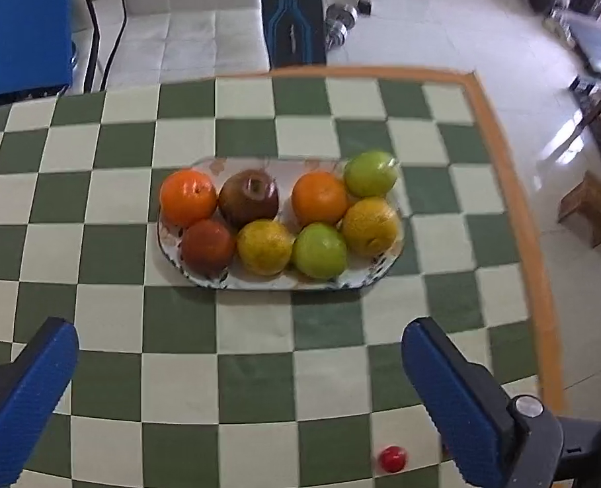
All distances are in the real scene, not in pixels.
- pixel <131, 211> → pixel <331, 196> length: 23.3 cm
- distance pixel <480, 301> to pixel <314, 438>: 25.4 cm
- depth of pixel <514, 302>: 47.7 cm
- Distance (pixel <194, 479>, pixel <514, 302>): 43.1 cm
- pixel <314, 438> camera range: 39.0 cm
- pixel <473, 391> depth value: 8.2 cm
